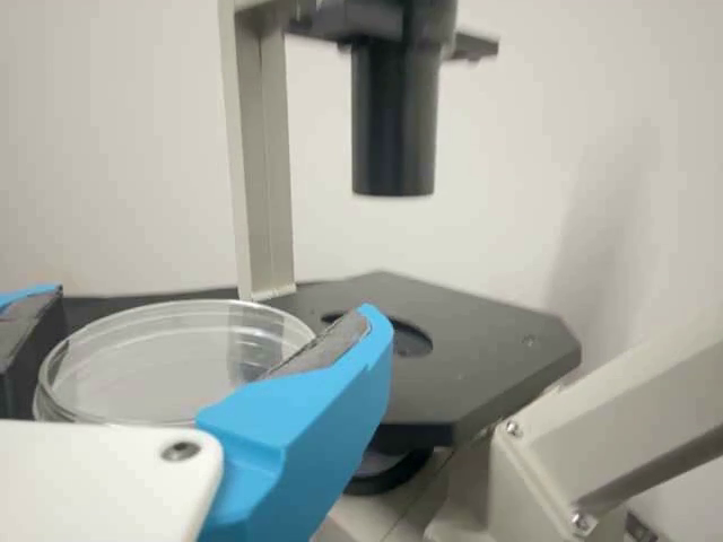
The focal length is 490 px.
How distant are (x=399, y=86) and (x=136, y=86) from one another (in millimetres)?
599

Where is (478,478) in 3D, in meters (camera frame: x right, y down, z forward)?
(0.058, 0.098, 0.236)

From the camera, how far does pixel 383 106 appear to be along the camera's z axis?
0.822 ft

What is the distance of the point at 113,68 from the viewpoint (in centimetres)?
70.6

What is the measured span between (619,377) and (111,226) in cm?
78.3

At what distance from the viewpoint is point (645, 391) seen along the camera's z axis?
185mm

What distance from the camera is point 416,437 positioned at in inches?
8.39

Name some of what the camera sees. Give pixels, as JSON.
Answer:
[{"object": "clear round petri dish", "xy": [170, 361]}]

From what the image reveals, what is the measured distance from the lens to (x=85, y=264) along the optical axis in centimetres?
82.1

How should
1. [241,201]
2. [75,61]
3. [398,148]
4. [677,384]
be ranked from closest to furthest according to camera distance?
[677,384] → [398,148] → [241,201] → [75,61]

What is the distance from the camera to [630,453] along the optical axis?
18.8cm

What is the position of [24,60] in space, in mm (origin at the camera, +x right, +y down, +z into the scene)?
(-478, -305, 715)

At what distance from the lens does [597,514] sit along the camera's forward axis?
8.04 inches

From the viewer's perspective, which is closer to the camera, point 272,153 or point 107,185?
point 272,153

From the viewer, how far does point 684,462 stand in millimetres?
182

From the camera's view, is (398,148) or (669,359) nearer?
(669,359)

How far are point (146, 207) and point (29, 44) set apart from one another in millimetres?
270

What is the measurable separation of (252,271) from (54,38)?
1.885ft
